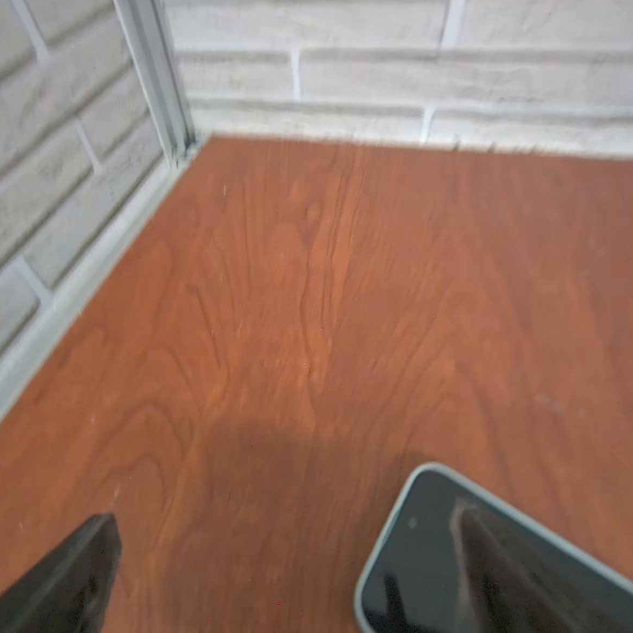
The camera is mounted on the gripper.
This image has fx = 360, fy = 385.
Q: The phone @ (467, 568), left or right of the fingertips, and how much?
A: Right: 1.7 inches.
